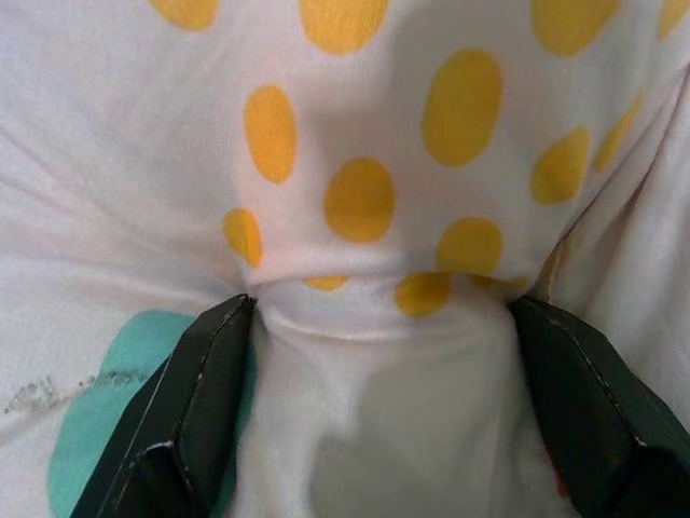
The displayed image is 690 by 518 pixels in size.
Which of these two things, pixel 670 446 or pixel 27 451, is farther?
pixel 27 451

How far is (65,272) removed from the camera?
0.324 feet

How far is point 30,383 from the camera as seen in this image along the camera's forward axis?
93 millimetres

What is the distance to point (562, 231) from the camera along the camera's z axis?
85 millimetres

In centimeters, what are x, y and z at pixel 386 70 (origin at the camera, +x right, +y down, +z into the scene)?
(0.6, -2.8, 6.6)

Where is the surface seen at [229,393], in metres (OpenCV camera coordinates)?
(-0.023, 0.028, 0.086)

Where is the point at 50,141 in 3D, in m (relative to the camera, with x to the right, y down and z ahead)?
(-0.058, -0.022, 0.086)

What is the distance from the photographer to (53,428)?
90mm

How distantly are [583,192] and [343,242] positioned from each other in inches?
1.82

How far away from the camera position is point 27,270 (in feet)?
0.32

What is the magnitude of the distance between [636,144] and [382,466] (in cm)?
7.5

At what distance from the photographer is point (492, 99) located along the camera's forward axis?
68 millimetres

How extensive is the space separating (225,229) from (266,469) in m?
0.05

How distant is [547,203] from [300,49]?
0.177 ft

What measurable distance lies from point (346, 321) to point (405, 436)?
2.4 centimetres

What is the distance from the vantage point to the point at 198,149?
0.08 m

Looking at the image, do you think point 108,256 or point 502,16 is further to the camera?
point 108,256

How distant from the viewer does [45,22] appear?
0.07 m

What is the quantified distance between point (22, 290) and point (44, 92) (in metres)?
0.04

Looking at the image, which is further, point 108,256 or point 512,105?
point 108,256

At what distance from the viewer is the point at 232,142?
0.260ft
